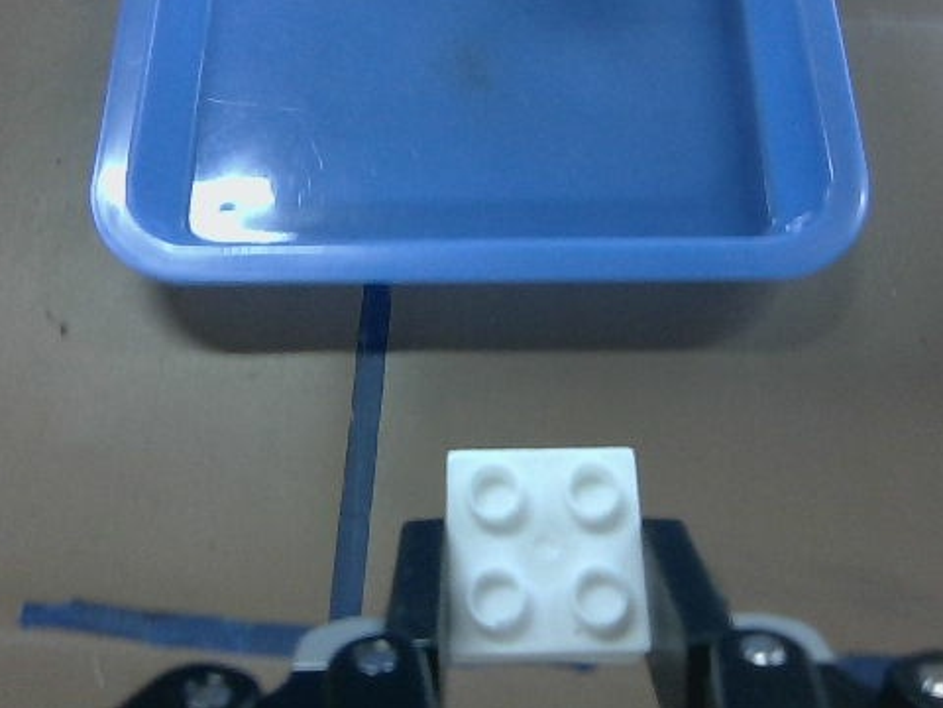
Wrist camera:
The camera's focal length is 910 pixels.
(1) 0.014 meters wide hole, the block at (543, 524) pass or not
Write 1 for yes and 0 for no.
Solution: 0
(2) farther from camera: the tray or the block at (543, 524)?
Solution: tray
